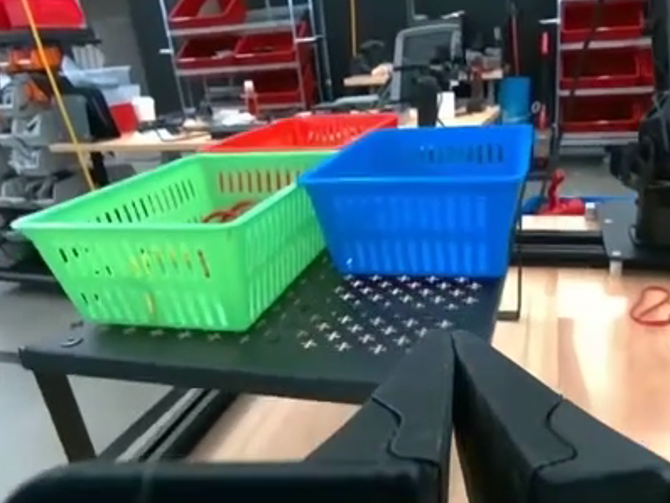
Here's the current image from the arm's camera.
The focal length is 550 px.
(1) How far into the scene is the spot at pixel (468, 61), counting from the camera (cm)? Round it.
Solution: 238 cm
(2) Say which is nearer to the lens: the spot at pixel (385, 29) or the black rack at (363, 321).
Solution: the black rack at (363, 321)
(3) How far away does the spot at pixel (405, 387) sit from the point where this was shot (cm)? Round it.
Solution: 8 cm
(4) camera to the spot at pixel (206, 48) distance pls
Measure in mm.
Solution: 4941 mm
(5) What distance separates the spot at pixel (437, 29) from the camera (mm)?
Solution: 2583 mm
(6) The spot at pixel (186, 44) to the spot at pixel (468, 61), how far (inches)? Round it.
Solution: 131 in
